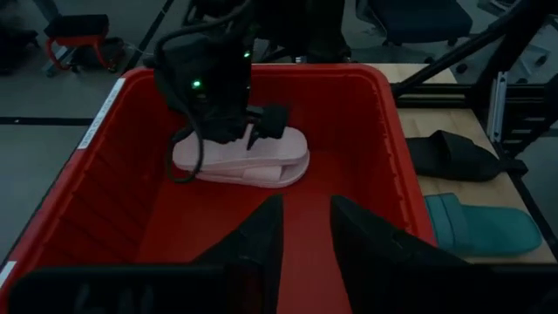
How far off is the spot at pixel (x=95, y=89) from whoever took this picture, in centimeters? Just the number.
218.5

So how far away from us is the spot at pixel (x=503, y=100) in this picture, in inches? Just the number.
24.7

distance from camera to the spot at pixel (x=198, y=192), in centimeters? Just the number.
56.2

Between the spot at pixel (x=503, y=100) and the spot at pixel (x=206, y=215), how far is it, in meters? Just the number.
0.690

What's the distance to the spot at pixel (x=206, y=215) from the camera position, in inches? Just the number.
20.9

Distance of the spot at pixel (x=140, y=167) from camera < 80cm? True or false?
true

